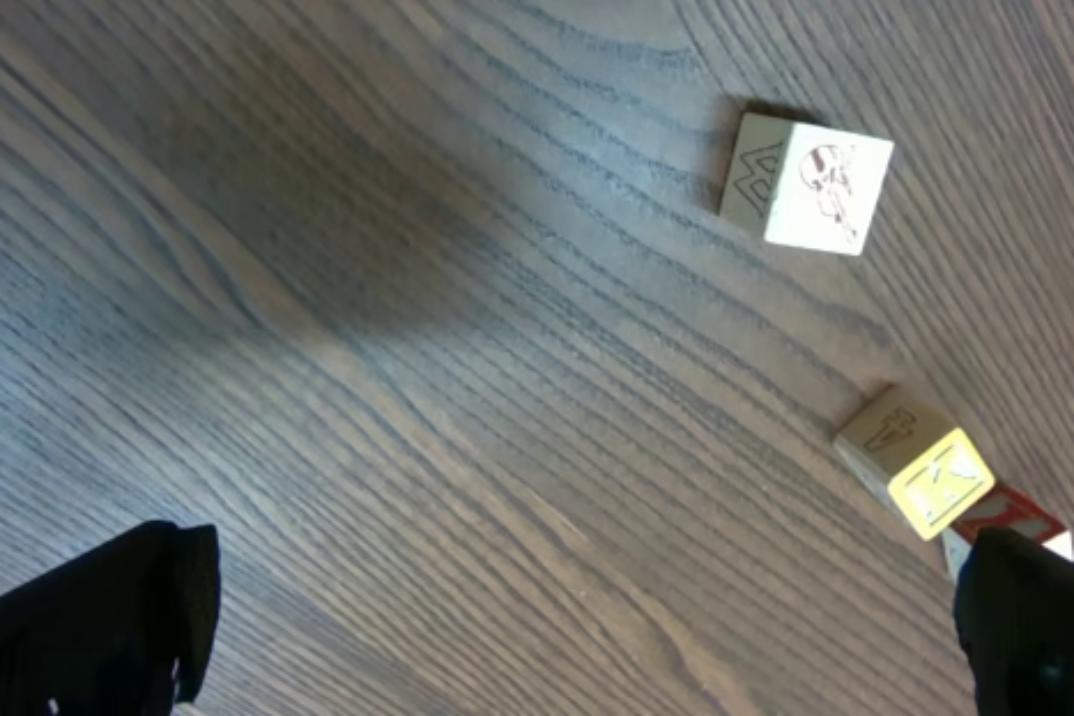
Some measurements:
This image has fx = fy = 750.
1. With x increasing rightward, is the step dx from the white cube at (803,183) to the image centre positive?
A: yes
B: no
B
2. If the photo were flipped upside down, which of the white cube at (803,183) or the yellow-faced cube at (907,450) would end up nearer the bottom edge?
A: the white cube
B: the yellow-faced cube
A
